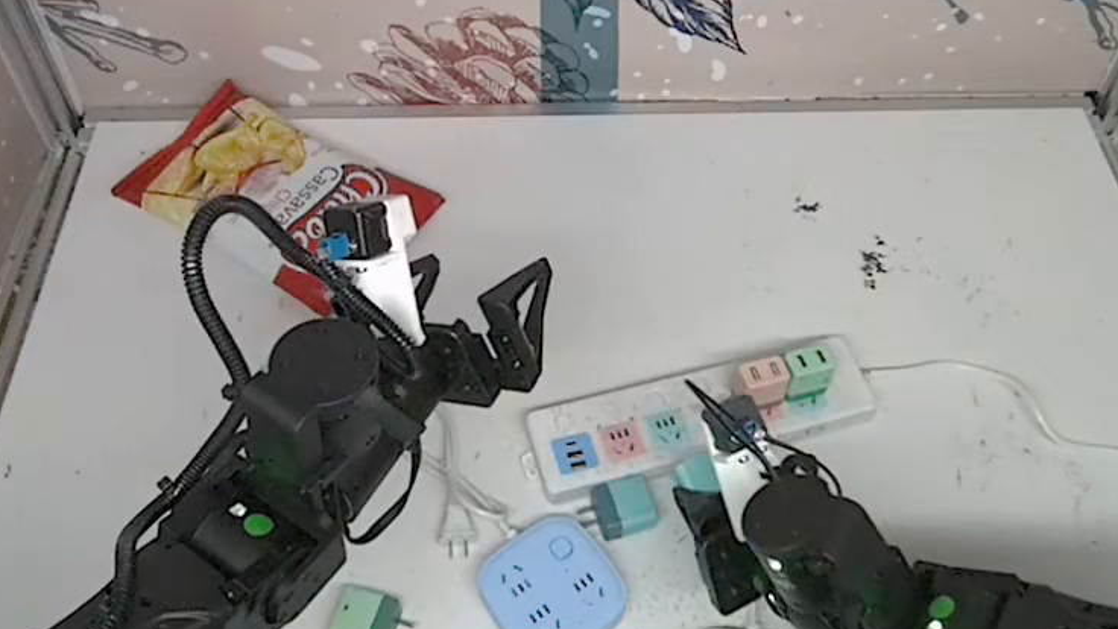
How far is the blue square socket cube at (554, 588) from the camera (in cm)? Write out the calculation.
Real size ≈ 10.5 cm
Edge pixels: (494, 621), (613, 556)
Size in the image = sqrt((613 - 494)^2 + (621 - 556)^2) = 136 px
Focal length ≈ 1100 px
Depth = focal length * real size / size in the image = 1100 * 10.5 / 136 = 84.9 cm
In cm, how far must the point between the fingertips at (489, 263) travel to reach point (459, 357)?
10.9
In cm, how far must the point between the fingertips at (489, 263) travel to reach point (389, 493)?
17.7
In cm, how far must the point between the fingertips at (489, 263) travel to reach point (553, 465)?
24.8
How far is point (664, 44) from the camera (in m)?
1.22
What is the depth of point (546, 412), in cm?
96.5
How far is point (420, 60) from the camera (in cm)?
123.5
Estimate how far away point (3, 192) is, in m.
1.19
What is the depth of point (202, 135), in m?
1.16
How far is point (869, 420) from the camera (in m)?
0.98
